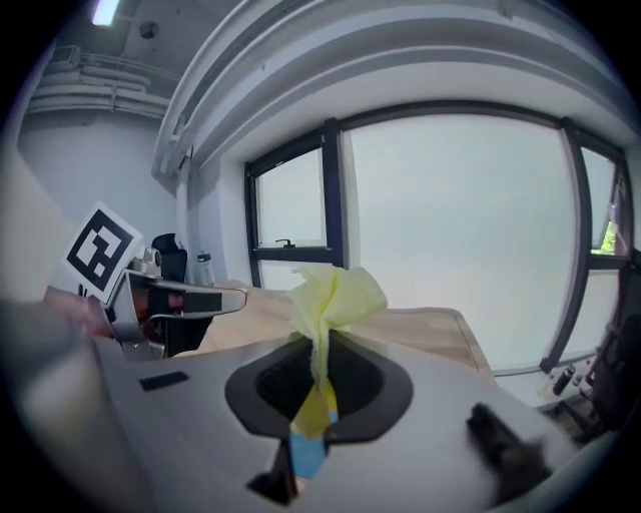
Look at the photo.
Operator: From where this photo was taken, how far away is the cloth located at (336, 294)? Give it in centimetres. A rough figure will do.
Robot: That's 11 cm.
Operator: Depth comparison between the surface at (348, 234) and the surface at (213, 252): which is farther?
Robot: It would be the surface at (213, 252).
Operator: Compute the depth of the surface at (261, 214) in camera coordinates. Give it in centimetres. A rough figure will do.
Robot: Roughly 134 cm.
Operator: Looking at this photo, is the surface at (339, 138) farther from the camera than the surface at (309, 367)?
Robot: yes
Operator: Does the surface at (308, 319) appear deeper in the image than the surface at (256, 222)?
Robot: no
